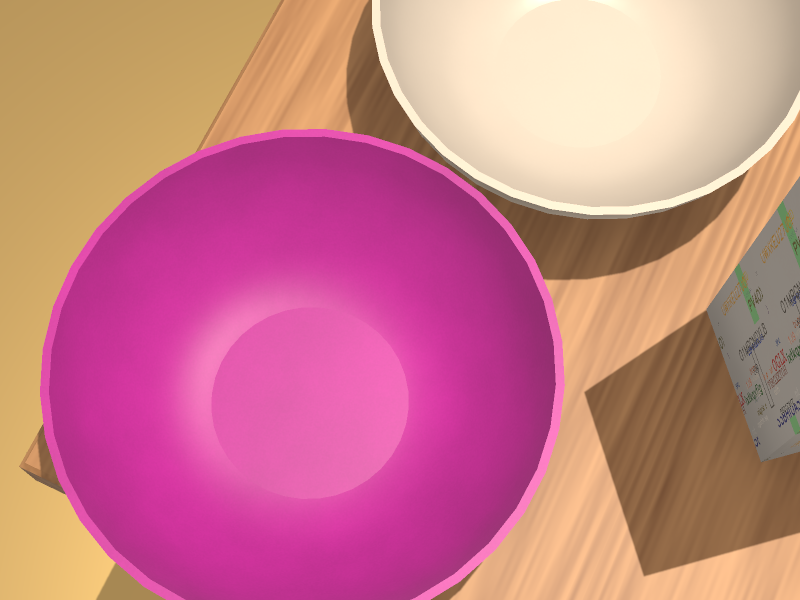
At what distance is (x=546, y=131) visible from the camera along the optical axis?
0.550 meters

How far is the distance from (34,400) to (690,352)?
959mm

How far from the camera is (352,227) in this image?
1.712 feet

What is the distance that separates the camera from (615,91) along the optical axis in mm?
556

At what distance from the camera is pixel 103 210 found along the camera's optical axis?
4.679 ft

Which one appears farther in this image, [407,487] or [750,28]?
[750,28]

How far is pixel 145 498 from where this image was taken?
1.595 ft

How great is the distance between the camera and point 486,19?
56.4 centimetres

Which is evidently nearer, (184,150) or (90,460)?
(90,460)

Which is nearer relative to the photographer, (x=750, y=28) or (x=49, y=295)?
(x=750, y=28)

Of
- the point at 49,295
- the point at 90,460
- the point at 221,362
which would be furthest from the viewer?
the point at 49,295

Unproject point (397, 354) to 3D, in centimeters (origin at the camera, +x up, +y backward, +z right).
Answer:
(-2.0, -52.1, -0.1)

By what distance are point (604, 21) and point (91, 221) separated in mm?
944

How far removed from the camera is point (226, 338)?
0.522 metres

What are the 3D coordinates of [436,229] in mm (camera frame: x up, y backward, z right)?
(26, -510, 13)

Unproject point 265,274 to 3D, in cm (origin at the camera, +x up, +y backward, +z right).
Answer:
(1.0, -52.7, -5.0)

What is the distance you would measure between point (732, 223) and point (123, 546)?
25.9 centimetres

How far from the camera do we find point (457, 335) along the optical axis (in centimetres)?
51.5

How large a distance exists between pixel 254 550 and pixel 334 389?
66 millimetres

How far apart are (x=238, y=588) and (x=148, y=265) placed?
0.121 meters

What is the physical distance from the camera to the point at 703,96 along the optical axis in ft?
1.802

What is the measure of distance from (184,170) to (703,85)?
207 mm

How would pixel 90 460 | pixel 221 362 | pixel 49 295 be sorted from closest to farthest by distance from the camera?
1. pixel 90 460
2. pixel 221 362
3. pixel 49 295
